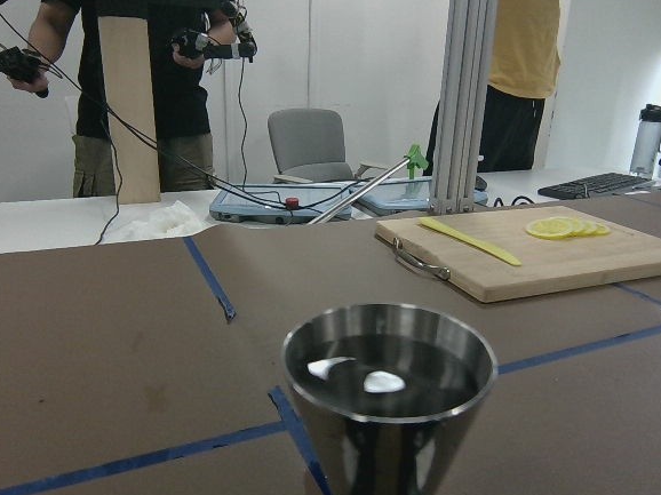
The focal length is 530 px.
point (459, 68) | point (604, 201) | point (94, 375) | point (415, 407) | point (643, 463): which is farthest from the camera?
point (604, 201)

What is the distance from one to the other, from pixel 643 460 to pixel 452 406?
26.1 centimetres

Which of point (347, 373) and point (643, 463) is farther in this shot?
point (643, 463)

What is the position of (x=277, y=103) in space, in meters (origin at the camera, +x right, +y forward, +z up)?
(-0.262, 2.630, 0.710)

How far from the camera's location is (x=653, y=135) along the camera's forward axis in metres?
1.642

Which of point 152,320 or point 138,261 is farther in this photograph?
point 138,261

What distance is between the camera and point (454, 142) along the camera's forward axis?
764 mm

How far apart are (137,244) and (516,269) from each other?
0.441 meters

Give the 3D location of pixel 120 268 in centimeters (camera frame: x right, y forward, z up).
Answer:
(-22.6, 57.8, -2.2)

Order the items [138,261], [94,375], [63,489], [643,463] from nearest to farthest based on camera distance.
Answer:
[63,489]
[643,463]
[94,375]
[138,261]

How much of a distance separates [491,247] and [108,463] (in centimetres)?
45.4

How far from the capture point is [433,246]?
2.016 feet

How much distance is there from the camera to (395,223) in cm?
70.3

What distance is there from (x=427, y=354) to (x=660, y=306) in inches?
19.25

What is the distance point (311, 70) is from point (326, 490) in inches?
101.48

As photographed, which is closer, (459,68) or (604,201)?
(459,68)

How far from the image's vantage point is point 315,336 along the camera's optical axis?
0.429 feet

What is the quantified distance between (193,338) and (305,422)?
33.7 centimetres

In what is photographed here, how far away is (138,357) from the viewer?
0.407 m

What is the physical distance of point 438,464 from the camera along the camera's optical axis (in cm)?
10.9

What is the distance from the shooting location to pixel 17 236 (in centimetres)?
98.5

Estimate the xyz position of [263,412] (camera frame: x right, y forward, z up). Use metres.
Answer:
(-0.043, 0.347, -0.107)

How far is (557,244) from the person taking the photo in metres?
0.639
